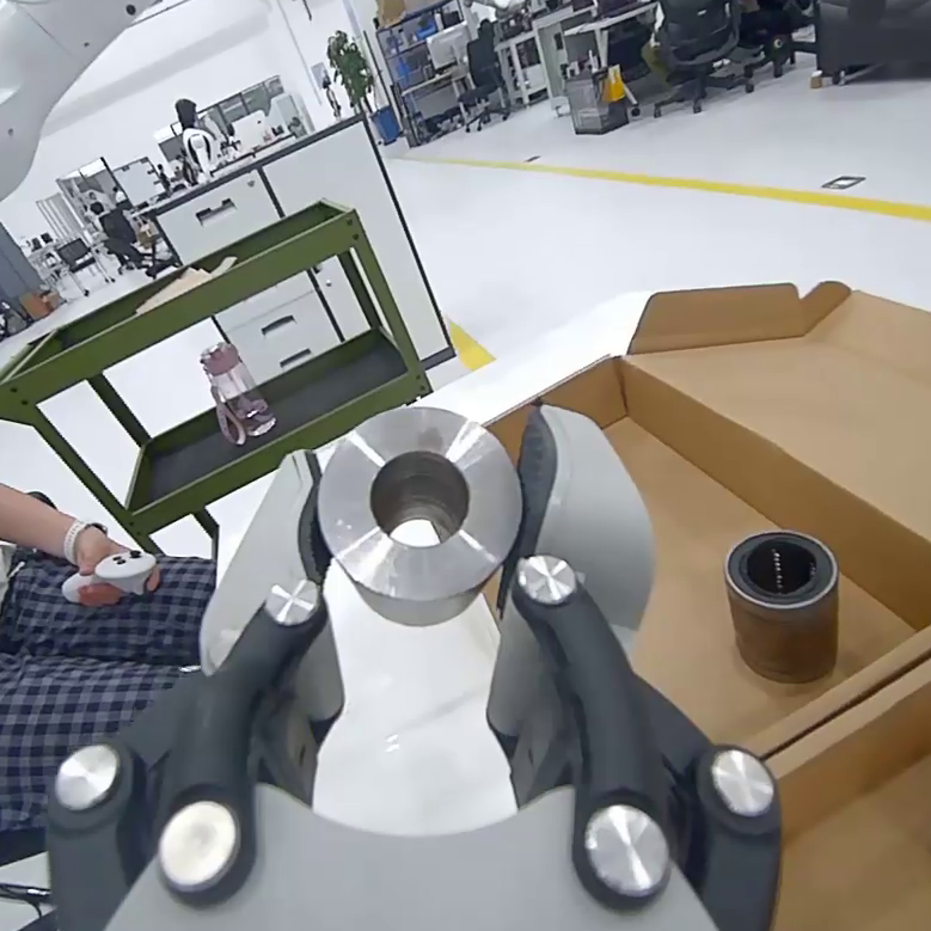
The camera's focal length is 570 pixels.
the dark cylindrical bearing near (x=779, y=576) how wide 5.0cm
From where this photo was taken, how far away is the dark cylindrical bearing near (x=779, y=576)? 30.4cm
